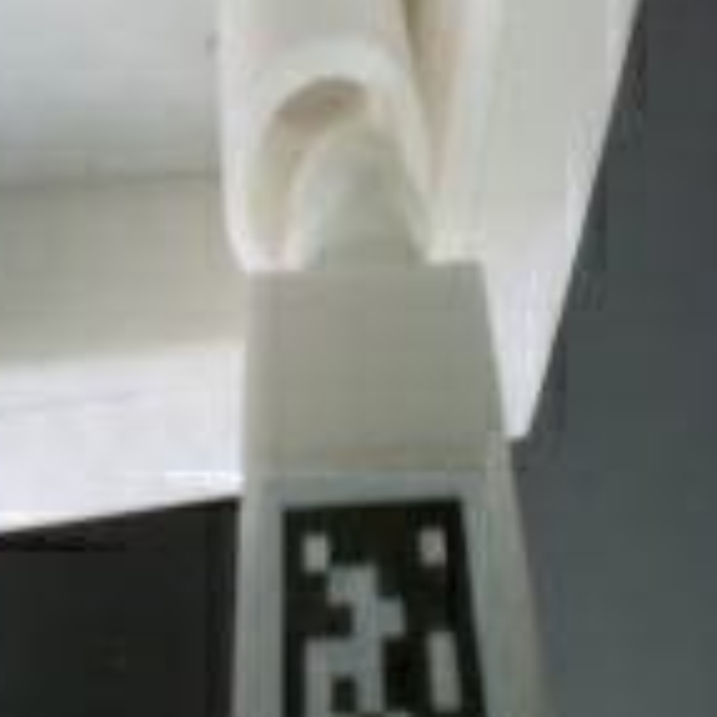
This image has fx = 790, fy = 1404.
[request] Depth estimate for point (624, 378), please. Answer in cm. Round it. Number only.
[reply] 22
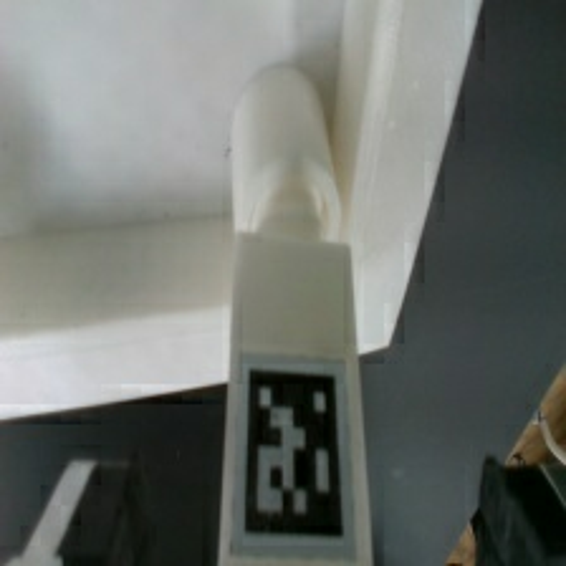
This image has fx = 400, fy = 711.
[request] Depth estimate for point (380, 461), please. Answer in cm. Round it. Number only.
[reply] 28
